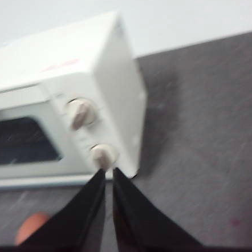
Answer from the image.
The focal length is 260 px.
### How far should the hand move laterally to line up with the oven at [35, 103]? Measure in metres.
Probably 0.087 metres to the left.

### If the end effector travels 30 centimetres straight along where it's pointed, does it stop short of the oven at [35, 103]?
Nope.

